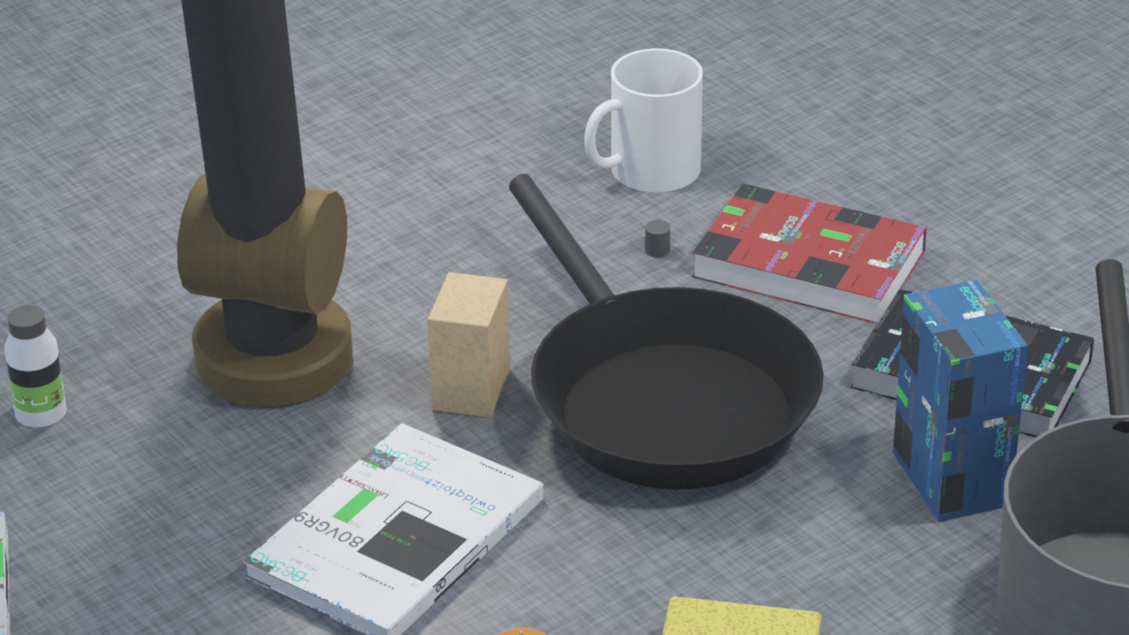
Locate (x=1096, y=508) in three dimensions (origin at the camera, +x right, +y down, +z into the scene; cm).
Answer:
(41.4, 14.9, 221.4)

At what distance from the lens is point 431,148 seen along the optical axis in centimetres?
269.1

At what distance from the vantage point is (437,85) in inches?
109.56

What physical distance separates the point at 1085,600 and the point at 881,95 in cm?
84.0

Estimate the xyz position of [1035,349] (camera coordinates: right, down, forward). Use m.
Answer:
(0.395, 0.027, 2.383)

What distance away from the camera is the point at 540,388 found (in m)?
2.33

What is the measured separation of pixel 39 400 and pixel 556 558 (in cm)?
45.9

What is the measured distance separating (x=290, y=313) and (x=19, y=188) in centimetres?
42.1

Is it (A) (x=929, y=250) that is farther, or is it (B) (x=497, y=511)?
(A) (x=929, y=250)

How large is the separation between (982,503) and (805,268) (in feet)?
1.06

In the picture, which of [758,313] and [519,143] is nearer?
[758,313]

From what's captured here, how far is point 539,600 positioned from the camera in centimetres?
217.6

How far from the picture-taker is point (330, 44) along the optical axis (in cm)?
284.7

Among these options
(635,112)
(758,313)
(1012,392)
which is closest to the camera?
(1012,392)

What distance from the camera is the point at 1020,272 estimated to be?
8.254 ft

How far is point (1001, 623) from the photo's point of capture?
7.012 ft

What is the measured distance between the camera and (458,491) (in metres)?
2.26
